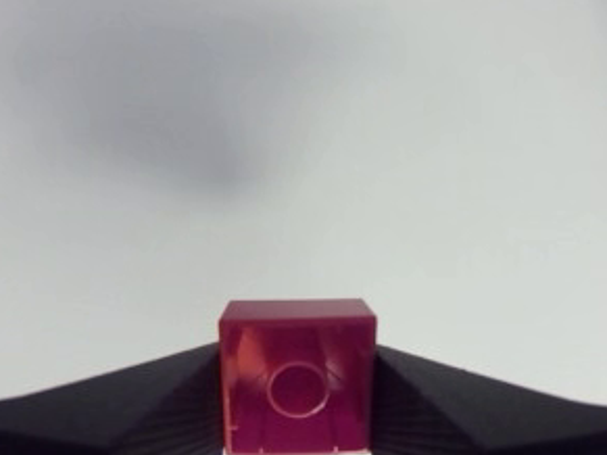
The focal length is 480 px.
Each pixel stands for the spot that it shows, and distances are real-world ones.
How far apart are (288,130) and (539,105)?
0.432 ft

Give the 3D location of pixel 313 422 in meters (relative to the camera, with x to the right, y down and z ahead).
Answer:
(0.002, 0.043, 0.099)

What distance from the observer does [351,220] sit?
20.3 cm

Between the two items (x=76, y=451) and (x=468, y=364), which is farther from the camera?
(x=468, y=364)

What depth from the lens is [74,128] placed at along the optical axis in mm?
188

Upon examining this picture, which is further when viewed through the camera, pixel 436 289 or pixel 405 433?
pixel 436 289

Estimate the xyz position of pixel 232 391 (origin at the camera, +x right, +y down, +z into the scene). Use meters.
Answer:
(-0.015, 0.035, 0.098)

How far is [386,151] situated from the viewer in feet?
0.677

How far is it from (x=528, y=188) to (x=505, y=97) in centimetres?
4.7

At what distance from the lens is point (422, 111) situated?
0.688 ft

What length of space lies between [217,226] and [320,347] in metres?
0.107

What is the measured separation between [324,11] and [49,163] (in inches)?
5.63

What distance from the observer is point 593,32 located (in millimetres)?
229

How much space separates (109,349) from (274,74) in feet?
0.457

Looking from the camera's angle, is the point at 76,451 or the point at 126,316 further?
the point at 126,316

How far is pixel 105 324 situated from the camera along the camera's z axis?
187mm

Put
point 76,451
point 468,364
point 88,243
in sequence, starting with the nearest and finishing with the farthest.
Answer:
point 76,451, point 88,243, point 468,364

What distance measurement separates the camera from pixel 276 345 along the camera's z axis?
0.099 m

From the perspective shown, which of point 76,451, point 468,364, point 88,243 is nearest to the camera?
point 76,451

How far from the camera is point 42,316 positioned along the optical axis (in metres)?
0.183

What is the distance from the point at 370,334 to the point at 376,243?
0.352 feet

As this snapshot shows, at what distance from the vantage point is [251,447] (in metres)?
0.097

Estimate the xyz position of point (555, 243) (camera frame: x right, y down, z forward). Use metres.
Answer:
(0.128, 0.008, 0.217)
